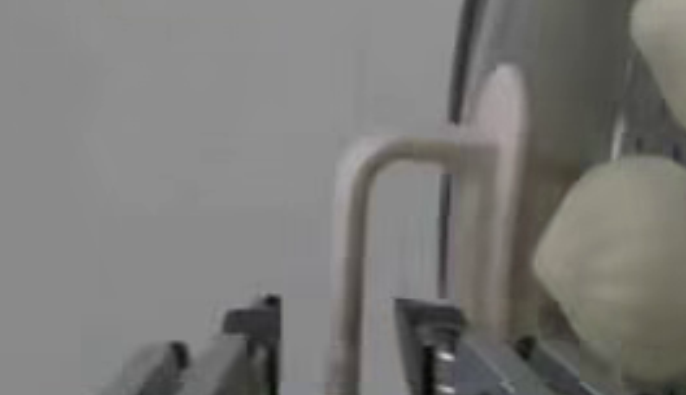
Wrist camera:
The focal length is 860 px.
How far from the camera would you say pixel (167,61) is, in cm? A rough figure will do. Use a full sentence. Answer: The estimated depth of pixel (167,61) from the camera is 50 centimetres.
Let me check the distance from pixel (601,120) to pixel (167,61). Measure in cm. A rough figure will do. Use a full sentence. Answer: Measured in 3D, the distance from pixel (601,120) to pixel (167,61) is 27 centimetres.
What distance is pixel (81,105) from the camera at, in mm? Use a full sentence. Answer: Pixel (81,105) is at a depth of 499 millimetres.
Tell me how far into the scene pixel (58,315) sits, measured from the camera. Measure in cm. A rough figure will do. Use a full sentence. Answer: In camera coordinates, pixel (58,315) has a depth of 52 centimetres.
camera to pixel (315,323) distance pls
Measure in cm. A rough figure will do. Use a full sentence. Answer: The estimated depth of pixel (315,323) from the camera is 53 centimetres.
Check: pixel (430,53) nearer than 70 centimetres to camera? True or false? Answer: True
